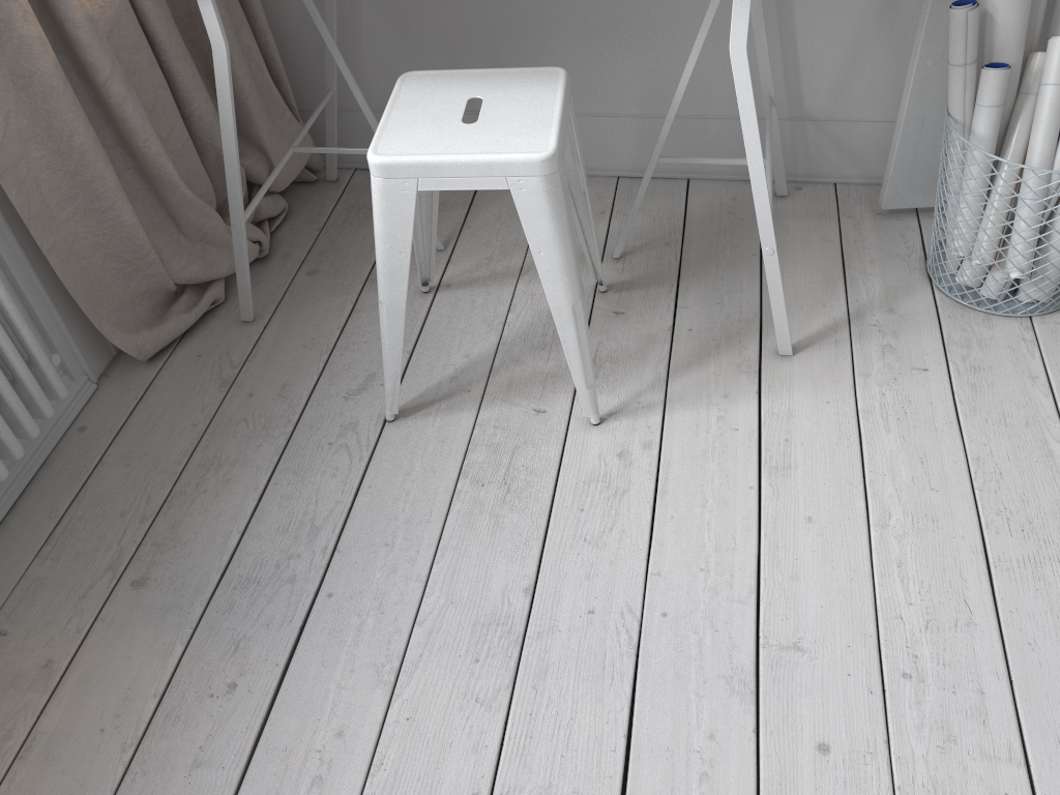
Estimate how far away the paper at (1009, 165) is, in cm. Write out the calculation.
Endpoints: (1043, 52), (978, 278)
Real size ~ 44.7 cm
Apparent size = sqrt((1043 - 978)**2 + (278 - 52)**2) = 235 px
Focal length ~ 920 px
Distance from the camera = focal length * real size / apparent size = 920 * 44.7 / 235 = 175.0 cm
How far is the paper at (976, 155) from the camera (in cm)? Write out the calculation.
Endpoints: (997, 63), (956, 268)
Real size ~ 39.8 cm
Apparent size = sqrt((997 - 956)**2 + (268 - 63)**2) = 209 px
Distance from the camera = focal length * real size / apparent size = 920 * 39.8 / 209 = 175.2 cm
